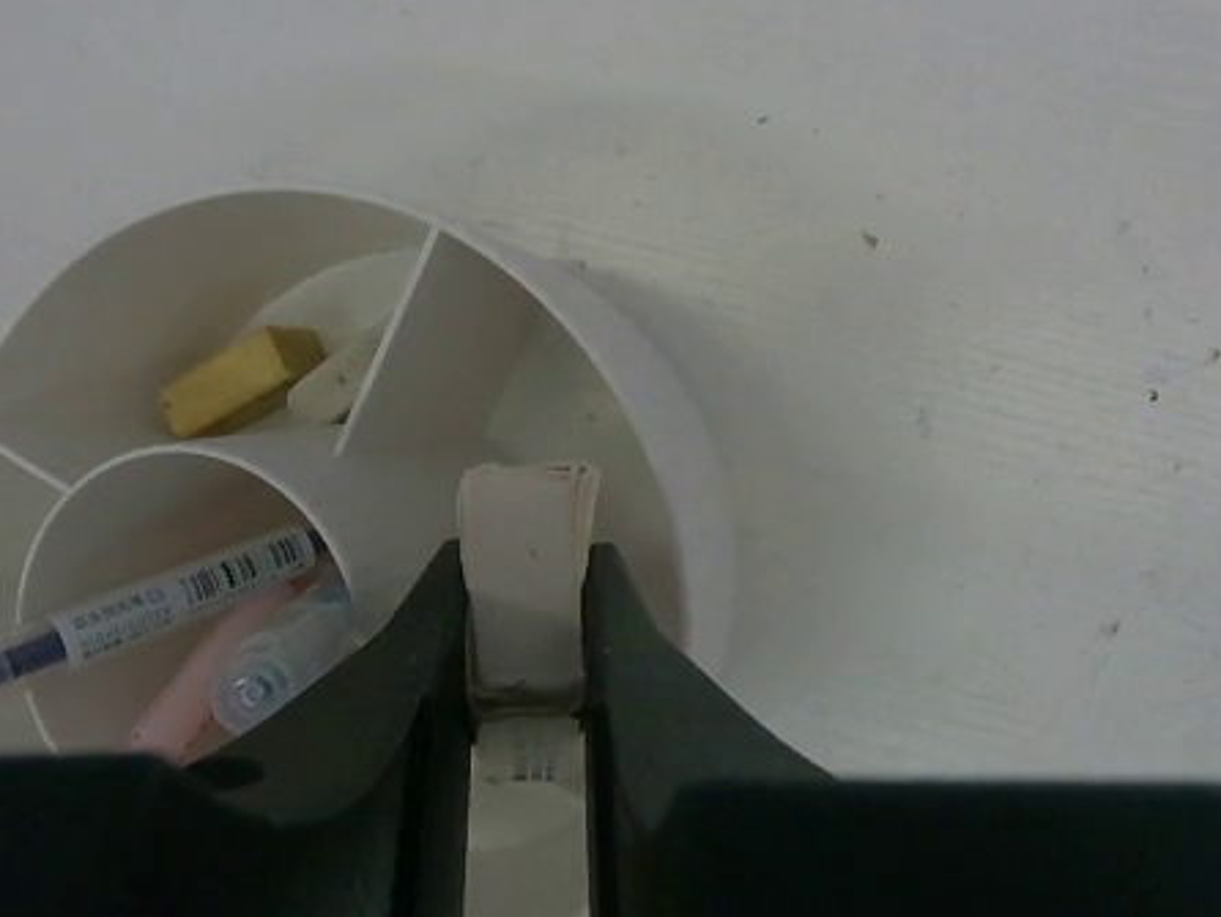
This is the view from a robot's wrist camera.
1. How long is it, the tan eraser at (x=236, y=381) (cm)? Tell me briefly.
I'd put the tan eraser at (x=236, y=381) at 3.9 centimeters.
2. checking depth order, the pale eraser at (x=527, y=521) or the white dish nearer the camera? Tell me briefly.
The pale eraser is in front.
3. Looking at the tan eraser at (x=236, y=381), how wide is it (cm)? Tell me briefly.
Around 1.7 centimeters, I'd say.
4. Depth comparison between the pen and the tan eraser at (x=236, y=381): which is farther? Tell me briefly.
Looks like the tan eraser.
